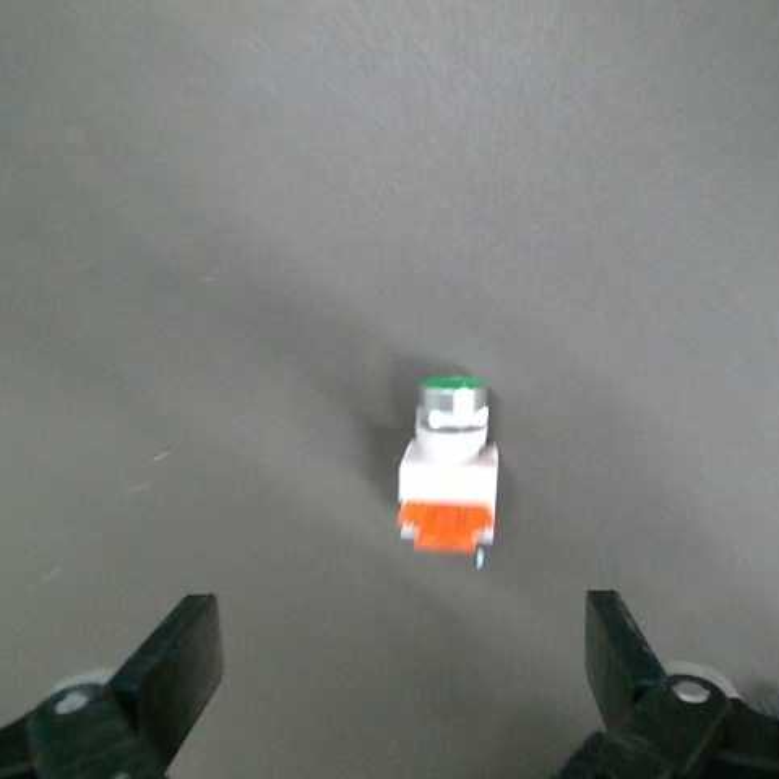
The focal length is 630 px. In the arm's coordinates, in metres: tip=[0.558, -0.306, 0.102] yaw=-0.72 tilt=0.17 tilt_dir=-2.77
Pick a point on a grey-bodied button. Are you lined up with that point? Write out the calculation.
Grey-bodied button: pixel (451, 471)
Spot straight below the gripper: (433, 510)
Offset right in the image ~ 0.007 m
Offset up in the image ~ 0.015 m
Image right, in the arm's axes = (cos(yaw), sin(yaw)) = (cos(-0.72), sin(-0.72)) = (0.752, -0.659)
Image up, in the arm's axes = (-sin(yaw), cos(yaw)) = (0.659, 0.752)
Move = offset right * image right + offset up * image up = 0.007 * (0.752, -0.659) + 0.015 * (0.659, 0.752) = (0.015, 0.007) m
Target = tip + move = (0.558, -0.306) + (0.015, 0.007) = (0.573, -0.299) m
Length of the move = sqrt(0.015**2 + 0.007**2) = 0.017 m
Lined up (within 0.02 m)? 0.017 < 0.02, so yes
